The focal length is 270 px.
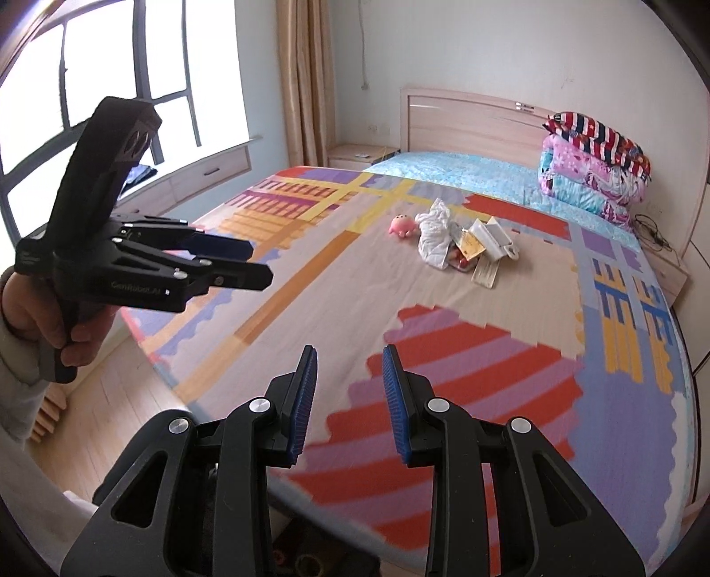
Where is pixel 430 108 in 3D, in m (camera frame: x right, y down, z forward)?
(0.535, -1.275, 1.559)

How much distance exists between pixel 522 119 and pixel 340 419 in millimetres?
1927

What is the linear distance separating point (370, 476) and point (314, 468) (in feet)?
0.119

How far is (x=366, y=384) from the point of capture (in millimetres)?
193

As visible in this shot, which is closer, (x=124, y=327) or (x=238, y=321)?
(x=238, y=321)

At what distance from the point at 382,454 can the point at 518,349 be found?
0.140m

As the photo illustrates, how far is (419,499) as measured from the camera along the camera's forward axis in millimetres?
126

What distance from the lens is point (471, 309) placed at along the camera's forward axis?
0.236 m

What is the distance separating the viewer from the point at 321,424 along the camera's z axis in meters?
0.171

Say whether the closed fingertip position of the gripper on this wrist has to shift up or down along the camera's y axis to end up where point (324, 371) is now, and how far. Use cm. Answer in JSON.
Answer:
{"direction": "down", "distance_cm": 2.6}

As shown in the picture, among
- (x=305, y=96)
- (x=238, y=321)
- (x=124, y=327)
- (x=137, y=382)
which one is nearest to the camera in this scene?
(x=238, y=321)

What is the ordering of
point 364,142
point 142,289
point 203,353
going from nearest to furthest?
point 142,289 < point 203,353 < point 364,142

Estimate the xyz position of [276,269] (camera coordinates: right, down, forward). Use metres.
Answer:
(-0.089, -0.024, 0.304)

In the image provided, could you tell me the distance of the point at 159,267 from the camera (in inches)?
4.16

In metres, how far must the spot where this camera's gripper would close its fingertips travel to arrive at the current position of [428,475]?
0.092

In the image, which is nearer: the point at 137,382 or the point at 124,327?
the point at 137,382

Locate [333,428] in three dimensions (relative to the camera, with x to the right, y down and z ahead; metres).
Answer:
(-0.014, 0.094, 0.168)

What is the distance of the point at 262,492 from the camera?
5.0 centimetres

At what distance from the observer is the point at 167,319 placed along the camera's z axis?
25.6cm

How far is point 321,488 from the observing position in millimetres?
136

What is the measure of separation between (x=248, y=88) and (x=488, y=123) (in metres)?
1.570

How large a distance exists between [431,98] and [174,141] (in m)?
1.949

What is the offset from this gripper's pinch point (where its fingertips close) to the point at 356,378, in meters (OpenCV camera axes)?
(0.001, 0.030, 0.068)

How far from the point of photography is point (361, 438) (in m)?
0.162

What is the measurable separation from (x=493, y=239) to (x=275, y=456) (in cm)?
29.5

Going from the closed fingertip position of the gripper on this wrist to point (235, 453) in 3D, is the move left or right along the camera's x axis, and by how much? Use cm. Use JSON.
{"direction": "left", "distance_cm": 3.1}

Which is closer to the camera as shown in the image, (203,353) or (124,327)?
(203,353)
